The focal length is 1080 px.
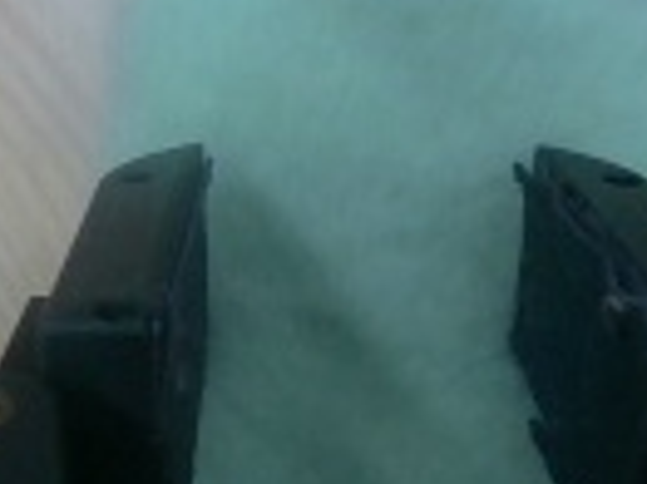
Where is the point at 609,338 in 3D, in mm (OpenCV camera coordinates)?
(21, 7, 83)

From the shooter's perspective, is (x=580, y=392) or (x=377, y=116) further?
(x=377, y=116)

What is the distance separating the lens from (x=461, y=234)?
0.11m

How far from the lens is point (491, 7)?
0.423 feet

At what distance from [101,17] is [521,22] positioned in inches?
2.09

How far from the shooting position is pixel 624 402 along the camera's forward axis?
8.0 cm

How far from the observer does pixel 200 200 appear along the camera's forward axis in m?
0.10

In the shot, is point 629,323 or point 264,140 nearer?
point 629,323

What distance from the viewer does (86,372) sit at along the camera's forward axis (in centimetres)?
7.2

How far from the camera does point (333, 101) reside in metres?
0.12

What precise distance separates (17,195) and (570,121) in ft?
0.22

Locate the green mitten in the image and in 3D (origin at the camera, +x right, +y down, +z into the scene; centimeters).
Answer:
(402, 66), at (0.9, -2.0, 12.4)

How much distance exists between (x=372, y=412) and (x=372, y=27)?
0.05m

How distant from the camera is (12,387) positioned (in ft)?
0.23

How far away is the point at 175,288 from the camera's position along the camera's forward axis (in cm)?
7.9

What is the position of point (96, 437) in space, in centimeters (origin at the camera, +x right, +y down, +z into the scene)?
(-1.6, 1.3, 7.3)

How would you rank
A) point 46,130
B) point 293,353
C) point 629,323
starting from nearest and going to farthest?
point 629,323 < point 293,353 < point 46,130
